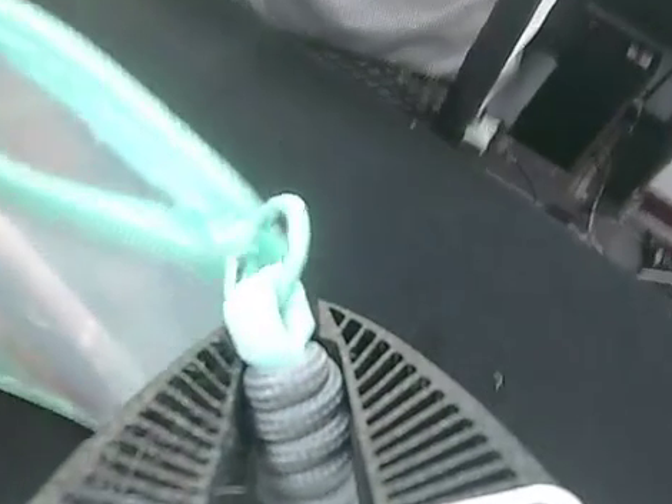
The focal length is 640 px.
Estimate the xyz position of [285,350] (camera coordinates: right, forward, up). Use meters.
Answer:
(-0.009, 0.109, -0.017)

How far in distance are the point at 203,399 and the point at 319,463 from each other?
0.025 metres

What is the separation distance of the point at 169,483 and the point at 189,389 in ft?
0.061

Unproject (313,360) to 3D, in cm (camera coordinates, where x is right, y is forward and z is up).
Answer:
(-0.4, 11.2, -1.9)

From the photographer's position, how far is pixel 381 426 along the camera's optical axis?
0.319 ft

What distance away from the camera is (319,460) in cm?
11.5

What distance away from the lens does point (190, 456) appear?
0.096m

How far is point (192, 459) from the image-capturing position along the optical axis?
0.313 feet

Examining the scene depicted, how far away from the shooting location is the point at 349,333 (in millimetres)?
123

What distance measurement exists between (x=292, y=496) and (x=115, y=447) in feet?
0.119

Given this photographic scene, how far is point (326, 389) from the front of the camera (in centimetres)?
11.4

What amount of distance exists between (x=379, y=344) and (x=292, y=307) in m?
0.017

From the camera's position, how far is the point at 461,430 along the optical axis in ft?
0.313

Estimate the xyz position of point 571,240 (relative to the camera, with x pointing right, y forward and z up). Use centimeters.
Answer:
(16.6, 45.0, 0.8)

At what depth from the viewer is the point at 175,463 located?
0.093m

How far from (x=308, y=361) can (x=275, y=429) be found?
1.3 cm

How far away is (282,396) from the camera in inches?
4.31
